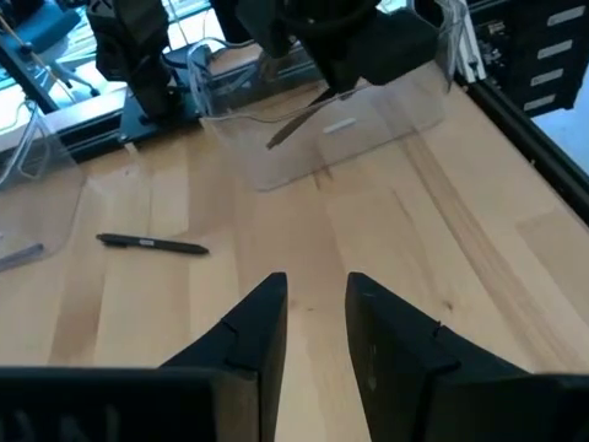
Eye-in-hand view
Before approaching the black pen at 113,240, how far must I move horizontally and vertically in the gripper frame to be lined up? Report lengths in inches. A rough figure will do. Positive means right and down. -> (-8, 4)
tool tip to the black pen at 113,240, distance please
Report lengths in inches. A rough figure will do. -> 15
